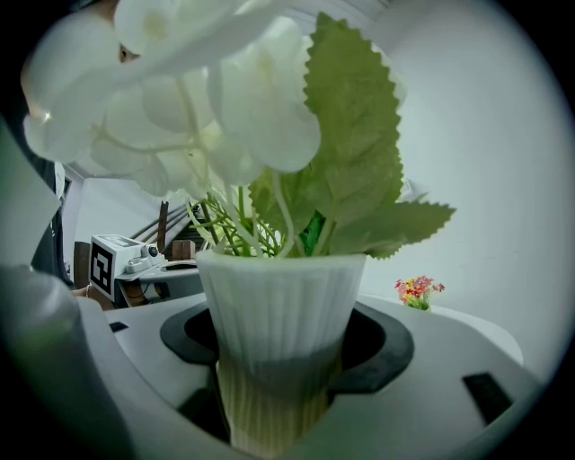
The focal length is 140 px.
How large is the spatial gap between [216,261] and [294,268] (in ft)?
0.121

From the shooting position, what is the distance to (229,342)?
60 mm

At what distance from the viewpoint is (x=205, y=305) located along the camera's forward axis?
0.067 metres

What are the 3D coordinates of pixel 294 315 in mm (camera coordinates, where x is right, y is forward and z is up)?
(4, 60, -43)

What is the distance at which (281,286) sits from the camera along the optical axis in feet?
0.192

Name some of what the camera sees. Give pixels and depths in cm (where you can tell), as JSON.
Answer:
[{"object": "vase", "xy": [280, 314], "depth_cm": 5.9}, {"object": "blooms", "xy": [216, 100]}]

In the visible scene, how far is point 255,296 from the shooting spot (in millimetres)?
58

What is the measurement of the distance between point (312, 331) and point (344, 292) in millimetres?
27

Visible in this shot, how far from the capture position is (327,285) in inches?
2.42

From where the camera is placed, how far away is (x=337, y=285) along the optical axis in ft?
0.206

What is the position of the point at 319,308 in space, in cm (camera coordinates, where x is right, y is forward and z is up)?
(1.6, 6.2, -4.1)

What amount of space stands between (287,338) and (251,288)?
0.034 metres

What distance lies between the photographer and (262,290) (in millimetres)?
58

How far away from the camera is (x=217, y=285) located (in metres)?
0.060
